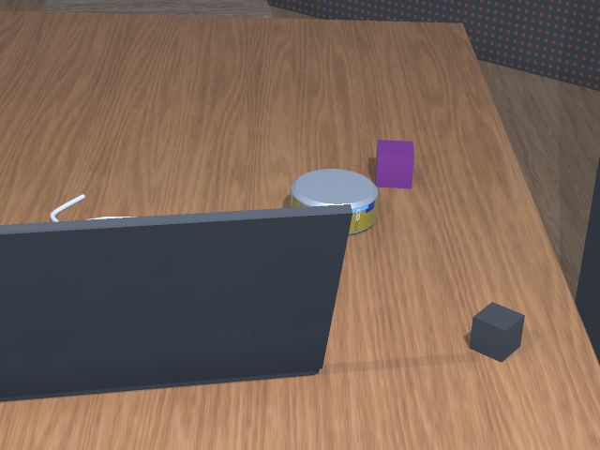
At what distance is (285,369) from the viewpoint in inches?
36.14

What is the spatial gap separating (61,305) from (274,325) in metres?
0.16

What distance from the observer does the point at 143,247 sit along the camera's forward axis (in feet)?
2.55

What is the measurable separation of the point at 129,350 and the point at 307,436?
0.14 metres

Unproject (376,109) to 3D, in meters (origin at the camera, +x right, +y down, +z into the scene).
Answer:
(0.092, -0.139, 1.410)

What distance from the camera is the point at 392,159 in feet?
3.97

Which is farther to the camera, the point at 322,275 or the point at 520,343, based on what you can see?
the point at 520,343

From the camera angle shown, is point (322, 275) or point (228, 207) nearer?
point (322, 275)

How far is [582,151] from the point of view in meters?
2.87

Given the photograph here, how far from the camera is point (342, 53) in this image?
1574mm

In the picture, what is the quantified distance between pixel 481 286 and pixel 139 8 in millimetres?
1390

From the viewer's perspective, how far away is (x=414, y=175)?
1.25 metres

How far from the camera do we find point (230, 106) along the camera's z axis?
140.4 cm

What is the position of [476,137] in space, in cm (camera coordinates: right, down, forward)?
(20.3, -10.0, 134.7)

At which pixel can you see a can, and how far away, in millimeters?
(337, 193), 1133 millimeters

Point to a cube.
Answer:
(394, 164)

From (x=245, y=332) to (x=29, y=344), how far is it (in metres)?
0.16

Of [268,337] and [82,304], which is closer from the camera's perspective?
[82,304]

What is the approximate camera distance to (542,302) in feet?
3.40
